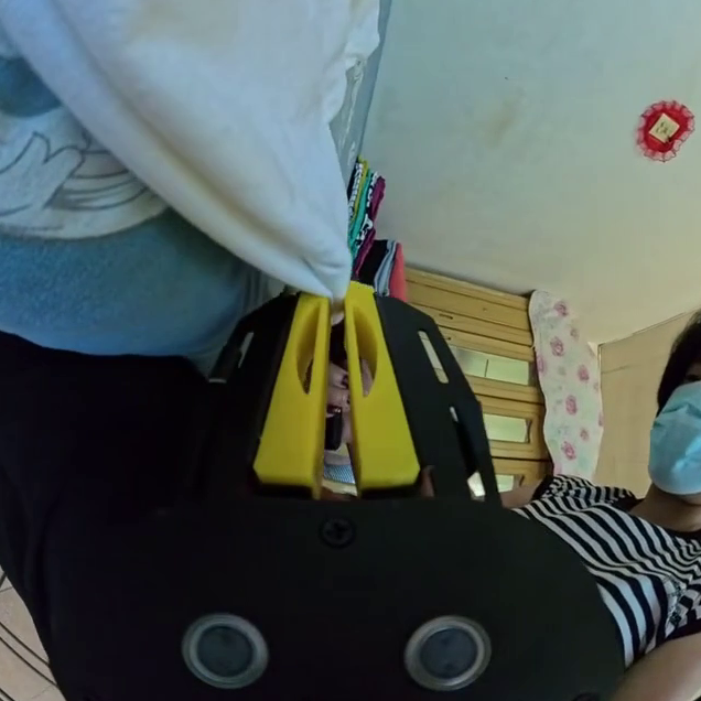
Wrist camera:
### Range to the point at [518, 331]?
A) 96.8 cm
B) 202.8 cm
B

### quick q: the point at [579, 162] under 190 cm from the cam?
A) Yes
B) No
A

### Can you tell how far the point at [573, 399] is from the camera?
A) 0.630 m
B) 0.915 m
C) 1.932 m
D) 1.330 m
C

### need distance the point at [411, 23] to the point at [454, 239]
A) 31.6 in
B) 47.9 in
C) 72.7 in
B

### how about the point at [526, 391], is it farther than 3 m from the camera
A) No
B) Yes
A

